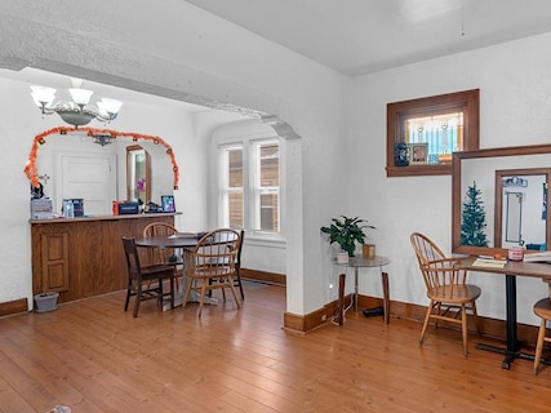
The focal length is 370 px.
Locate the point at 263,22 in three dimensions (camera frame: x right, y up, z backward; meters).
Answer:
(-0.07, 1.41, -2.86)

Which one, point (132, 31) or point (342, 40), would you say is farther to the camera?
point (342, 40)

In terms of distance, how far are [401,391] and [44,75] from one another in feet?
15.3

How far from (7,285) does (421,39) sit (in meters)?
5.06

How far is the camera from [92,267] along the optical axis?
5.31m

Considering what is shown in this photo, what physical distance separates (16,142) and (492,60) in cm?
521

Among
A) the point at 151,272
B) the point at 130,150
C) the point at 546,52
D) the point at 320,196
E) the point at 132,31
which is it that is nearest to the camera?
the point at 132,31

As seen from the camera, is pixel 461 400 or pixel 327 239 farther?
pixel 327 239

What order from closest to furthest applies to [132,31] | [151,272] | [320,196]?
[132,31] → [320,196] → [151,272]

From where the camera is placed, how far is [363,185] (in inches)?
164

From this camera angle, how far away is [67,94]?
5.10 m

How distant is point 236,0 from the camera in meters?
2.55

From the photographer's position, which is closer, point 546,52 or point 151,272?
point 546,52

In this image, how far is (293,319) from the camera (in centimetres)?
370

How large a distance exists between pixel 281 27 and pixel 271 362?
2667mm

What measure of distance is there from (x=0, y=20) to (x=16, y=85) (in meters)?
3.35

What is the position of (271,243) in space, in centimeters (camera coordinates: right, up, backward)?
(-2, -55, -579)

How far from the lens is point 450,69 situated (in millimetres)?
3404

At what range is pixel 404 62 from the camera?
3645 millimetres

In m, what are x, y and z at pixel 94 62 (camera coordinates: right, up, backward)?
(-0.96, 0.79, -2.17)

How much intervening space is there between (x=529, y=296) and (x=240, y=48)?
3.22 m

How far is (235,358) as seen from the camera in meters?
3.19

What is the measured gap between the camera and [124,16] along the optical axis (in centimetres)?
229
